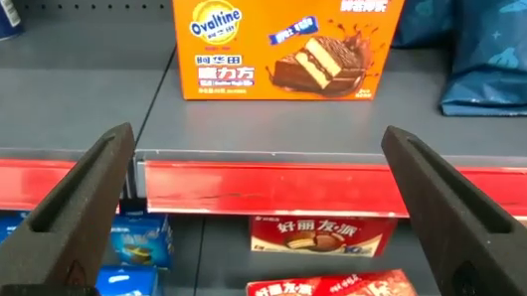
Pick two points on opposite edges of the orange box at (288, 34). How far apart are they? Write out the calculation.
True span ≈ 17.9 cm
Edges: (176, 34), (391, 35)
Span in pixels = sqrt((391 - 176)^2 + (35 - 34)^2) = 215 px
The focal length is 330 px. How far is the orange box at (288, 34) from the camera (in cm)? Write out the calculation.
Depth = focal length * true span / span in pixels = 330 * 17.9 / 215 = 27.5 cm
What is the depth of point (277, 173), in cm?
24.5
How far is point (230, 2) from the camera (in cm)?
24.5
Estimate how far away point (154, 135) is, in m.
0.263
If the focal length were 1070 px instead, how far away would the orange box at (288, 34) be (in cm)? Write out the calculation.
Depth = focal length * true span / span in pixels = 1070 * 17.9 / 215 = 89.1 cm
